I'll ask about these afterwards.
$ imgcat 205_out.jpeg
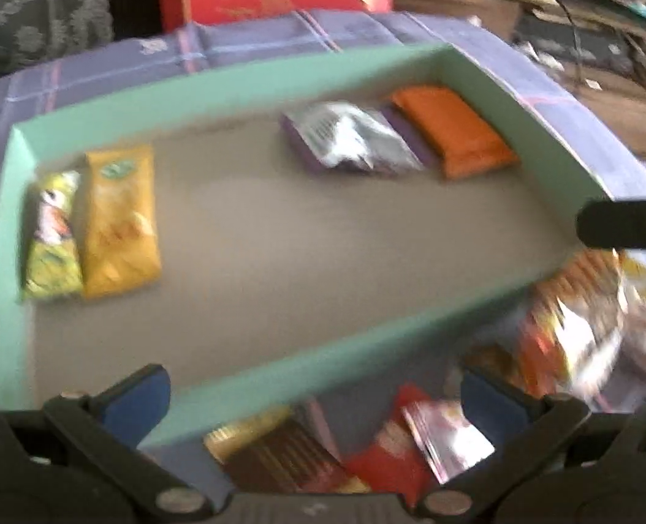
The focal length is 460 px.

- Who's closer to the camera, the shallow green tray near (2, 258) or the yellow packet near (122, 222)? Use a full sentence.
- In the comparison between the shallow green tray near (2, 258) and the yellow packet near (122, 222), the closer to the camera is the shallow green tray.
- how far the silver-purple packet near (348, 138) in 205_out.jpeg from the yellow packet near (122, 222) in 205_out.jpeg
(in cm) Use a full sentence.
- The direct distance between the silver-purple packet near (348, 138) in 205_out.jpeg and the yellow packet near (122, 222) in 205_out.jpeg works out to 16.1 cm.
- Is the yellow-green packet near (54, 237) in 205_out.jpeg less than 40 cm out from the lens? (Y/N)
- Y
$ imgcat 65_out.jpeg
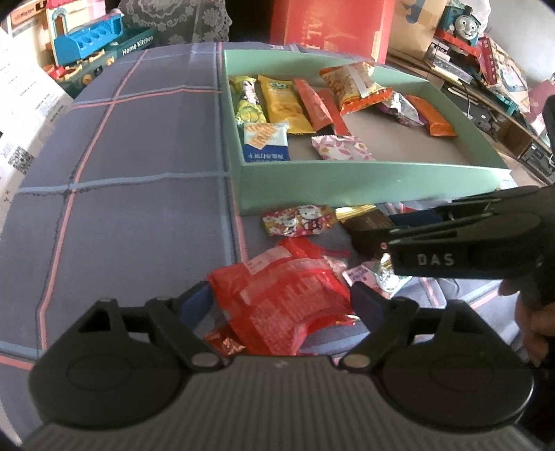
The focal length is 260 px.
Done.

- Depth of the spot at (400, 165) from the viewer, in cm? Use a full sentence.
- Measured from the camera, the spot at (400, 165) is 19.8 cm away.
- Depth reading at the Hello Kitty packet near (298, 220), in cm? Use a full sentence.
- The Hello Kitty packet near (298, 220) sits 19.8 cm from the camera.
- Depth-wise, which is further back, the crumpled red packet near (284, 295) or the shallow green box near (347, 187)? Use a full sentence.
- Out of the crumpled red packet near (284, 295) and the shallow green box near (347, 187), the one further from the camera is the shallow green box.
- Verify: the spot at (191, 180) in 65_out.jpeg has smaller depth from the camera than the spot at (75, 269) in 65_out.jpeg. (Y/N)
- N
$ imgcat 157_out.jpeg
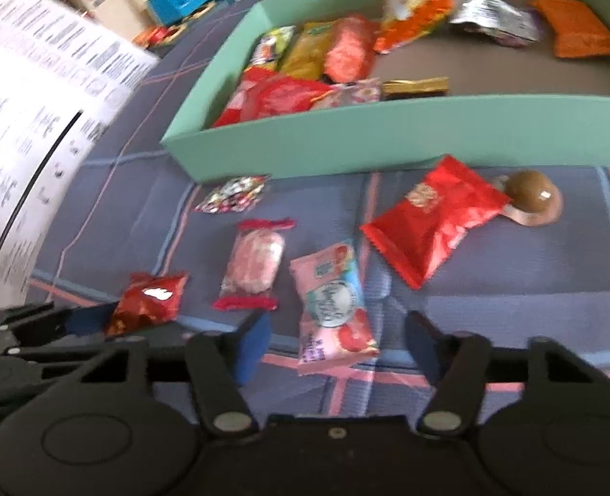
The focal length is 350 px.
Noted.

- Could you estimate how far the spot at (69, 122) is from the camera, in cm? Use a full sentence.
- Seen from the camera, the spot at (69, 122) lies at a depth of 47.8 cm.
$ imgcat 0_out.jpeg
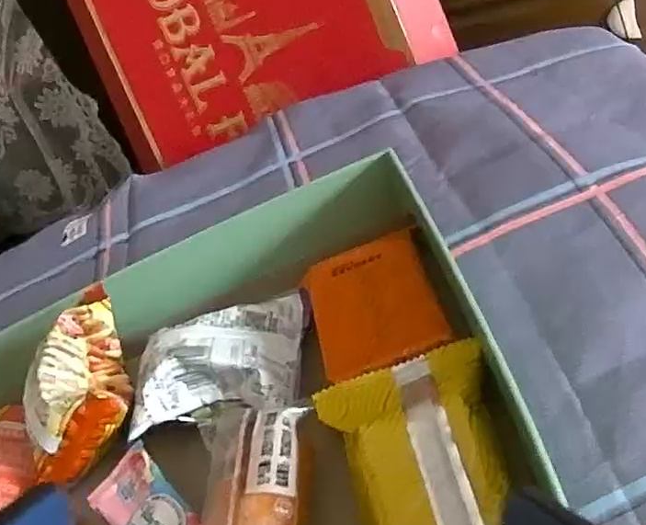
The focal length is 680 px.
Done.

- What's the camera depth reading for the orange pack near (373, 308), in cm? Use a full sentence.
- From where the picture was taken, the orange pack near (373, 308) is about 31.5 cm away.
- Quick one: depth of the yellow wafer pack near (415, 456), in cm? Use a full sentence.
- The yellow wafer pack near (415, 456) sits 23.3 cm from the camera.
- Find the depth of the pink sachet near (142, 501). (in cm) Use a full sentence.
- The z-distance from the camera to the pink sachet near (142, 501) is 27.8 cm.
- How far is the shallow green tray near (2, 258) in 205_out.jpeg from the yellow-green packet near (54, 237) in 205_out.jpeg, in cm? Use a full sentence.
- As the crow flies, the shallow green tray near (2, 258) in 205_out.jpeg to the yellow-green packet near (54, 237) in 205_out.jpeg is 4.0 cm.
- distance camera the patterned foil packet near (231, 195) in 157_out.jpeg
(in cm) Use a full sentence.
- The camera is separated from the patterned foil packet near (231, 195) in 157_out.jpeg by 25.1 cm.
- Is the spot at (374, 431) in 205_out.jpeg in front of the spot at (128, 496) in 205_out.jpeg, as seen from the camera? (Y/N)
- N
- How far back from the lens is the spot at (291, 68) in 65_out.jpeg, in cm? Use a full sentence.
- The spot at (291, 68) in 65_out.jpeg is at a depth of 32.9 cm.
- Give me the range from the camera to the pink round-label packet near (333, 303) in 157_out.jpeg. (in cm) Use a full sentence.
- Along the camera's viewing axis, the pink round-label packet near (333, 303) in 157_out.jpeg is 18.5 cm out.
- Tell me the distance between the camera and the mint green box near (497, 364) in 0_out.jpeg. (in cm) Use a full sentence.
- In camera coordinates, the mint green box near (497, 364) in 0_out.jpeg has a depth of 22.9 cm.
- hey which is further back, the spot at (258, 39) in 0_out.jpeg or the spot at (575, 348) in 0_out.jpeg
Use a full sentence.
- Of the spot at (258, 39) in 0_out.jpeg and the spot at (575, 348) in 0_out.jpeg, the one sitting further away is the spot at (258, 39) in 0_out.jpeg.
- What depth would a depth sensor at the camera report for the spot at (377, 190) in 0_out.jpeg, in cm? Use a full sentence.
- The estimated depth of the spot at (377, 190) in 0_out.jpeg from the camera is 35.6 cm.
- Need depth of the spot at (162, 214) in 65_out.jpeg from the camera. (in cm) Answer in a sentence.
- The distance from the camera to the spot at (162, 214) in 65_out.jpeg comes out to 19.7 cm.
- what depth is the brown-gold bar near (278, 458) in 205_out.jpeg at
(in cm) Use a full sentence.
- Along the camera's viewing axis, the brown-gold bar near (278, 458) in 205_out.jpeg is 20.2 cm out.
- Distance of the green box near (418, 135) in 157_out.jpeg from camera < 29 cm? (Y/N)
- Y
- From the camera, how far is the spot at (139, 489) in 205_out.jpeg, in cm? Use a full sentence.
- The distance between the lens and the spot at (139, 489) in 205_out.jpeg is 6.1 cm.
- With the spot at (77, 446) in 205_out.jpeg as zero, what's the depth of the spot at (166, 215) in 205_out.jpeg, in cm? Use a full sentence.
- The spot at (166, 215) in 205_out.jpeg is more remote from the camera than the spot at (77, 446) in 205_out.jpeg by 22.6 cm.
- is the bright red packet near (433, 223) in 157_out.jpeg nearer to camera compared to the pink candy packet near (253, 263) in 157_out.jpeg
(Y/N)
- Y
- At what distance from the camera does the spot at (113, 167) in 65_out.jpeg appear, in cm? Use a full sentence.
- The camera is separated from the spot at (113, 167) in 65_out.jpeg by 21.7 cm.
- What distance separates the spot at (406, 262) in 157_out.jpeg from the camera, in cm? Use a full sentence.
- The scene depth at the spot at (406, 262) in 157_out.jpeg is 18.9 cm.
